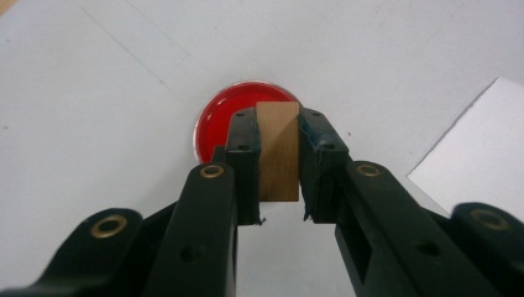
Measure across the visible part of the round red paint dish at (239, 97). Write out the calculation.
Real size ≈ 6.6 cm
Edges: (194, 140), (274, 85)
Apparent size = √((274 - 194)² + (140 - 85)²) = 97 px
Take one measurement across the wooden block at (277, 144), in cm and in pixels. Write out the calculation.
Real size ≈ 3.8 cm
Edges: (277, 103), (277, 201)
Apparent size = 201 - 103 = 98 px
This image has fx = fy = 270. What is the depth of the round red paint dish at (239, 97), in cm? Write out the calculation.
Depth = focal length × real size / apparent size = 270 × 6.6 / 97 = 18.4 cm
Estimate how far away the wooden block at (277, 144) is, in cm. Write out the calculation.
Depth = focal length × real size / apparent size = 270 × 3.8 / 98 = 10.5 cm
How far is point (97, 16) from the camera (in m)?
0.224
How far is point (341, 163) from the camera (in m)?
0.082
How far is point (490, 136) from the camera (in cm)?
18.0
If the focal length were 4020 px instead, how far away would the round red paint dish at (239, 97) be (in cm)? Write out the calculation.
Depth = focal length × real size / apparent size = 4020 × 6.6 / 97 = 273.5 cm
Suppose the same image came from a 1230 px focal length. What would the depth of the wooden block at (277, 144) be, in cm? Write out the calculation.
Depth = focal length × real size / apparent size = 1230 × 3.8 / 98 = 47.7 cm
